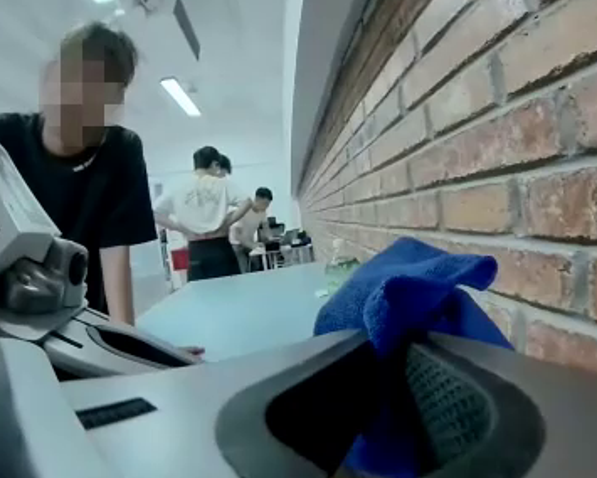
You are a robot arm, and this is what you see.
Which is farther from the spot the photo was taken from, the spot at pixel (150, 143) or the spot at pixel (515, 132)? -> the spot at pixel (150, 143)
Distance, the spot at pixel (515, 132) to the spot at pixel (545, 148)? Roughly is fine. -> 0.03 metres
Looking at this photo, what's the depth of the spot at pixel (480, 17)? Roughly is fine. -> 0.14 metres
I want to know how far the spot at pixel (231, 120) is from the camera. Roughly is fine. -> 4.03 metres
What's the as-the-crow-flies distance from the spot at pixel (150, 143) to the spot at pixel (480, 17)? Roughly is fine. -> 5.07 metres
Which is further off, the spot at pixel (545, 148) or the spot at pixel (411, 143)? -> the spot at pixel (411, 143)
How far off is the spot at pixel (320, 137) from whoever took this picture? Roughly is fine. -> 1.16 metres
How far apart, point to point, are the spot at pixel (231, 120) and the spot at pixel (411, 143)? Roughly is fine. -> 4.30 metres
